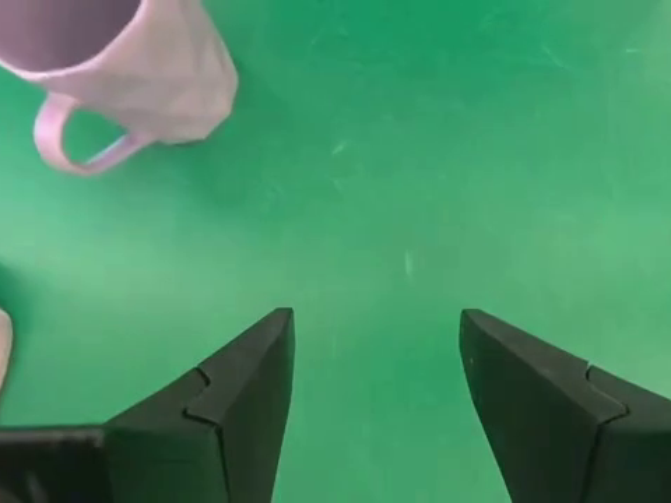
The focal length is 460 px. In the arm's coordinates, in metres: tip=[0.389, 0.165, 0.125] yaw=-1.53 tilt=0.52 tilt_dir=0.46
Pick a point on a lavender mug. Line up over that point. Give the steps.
Lavender mug: at (126, 57)
Going straight down, the gripper lands at: (426, 316)
Offset right in the image ≈ -0.111 m
Offset up in the image ≈ 0.104 m
Image right, in the arm's axes = (cos(yaw), sin(yaw)) = (cos(-1.53), sin(-1.53)) = (0.041, -0.999)
Image up, in the arm's axes = (-sin(yaw), cos(yaw)) = (0.999, 0.041)
Move = offset right × image right + offset up × image up = -0.111 × (0.041, -0.999) + 0.104 × (0.999, 0.041) = (0.099, 0.115) m
Target = tip + move = (0.389, 0.165) + (0.099, 0.115) = (0.488, 0.280) m
Distance to move = √(0.099² + 0.115²) = 0.152 m
Lined up before the move (within 0.02 m)? 0.152 ≥ 0.02, so no
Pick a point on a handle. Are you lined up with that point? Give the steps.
Handle: at (58, 106)
Going straight down, the gripper lands at: (426, 316)
Offset right in the image ≈ -0.150 m
Offset up in the image ≈ 0.090 m
Image right, in the arm's axes = (cos(yaw), sin(yaw)) = (cos(-1.53), sin(-1.53)) = (0.041, -0.999)
Image up, in the arm's axes = (-sin(yaw), cos(yaw)) = (0.999, 0.041)
Move = offset right × image right + offset up × image up = -0.150 × (0.041, -0.999) + 0.090 × (0.999, 0.041) = (0.084, 0.154) m
Target = tip + move = (0.389, 0.165) + (0.084, 0.154) = (0.473, 0.319) m
Distance to move = √(0.084² + 0.154²) = 0.175 m
Lined up (within 0.02 m)? 0.175 ≥ 0.02, so no
